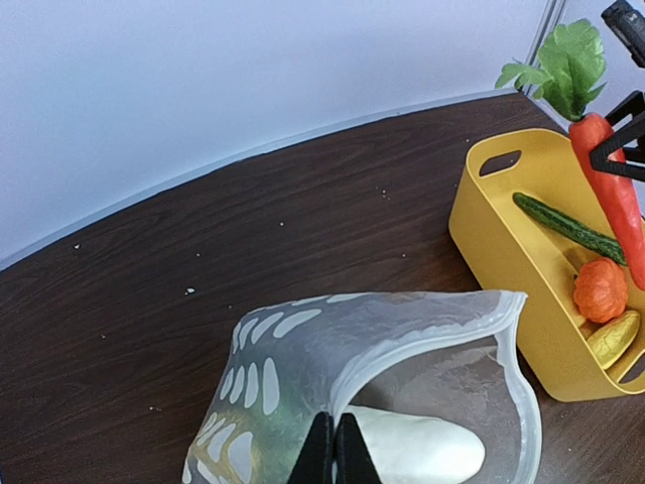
Depth-wise, the spot at 108,151 or the spot at 110,421: which comes first?
=> spot at 110,421
The spot at 108,185 — depth in inches? Number only.
=> 16.7
Measured from the camera, is the spot at 264,216 farther than the spot at 571,46? Write 1 for yes and 0 for no.
=> 1
The spot at 408,106 is how far from the camera in inches? Number only.
=> 22.5
Can you estimate how far the spot at 408,106 is from the spot at 398,245 in inches? Number only.
=> 12.4
How far into the scene is the spot at 398,245, counting from the camera in inches? Number only.
=> 16.0
Can you measure the spot at 110,421 to the spot at 571,46 in inches? Number only.
=> 21.6
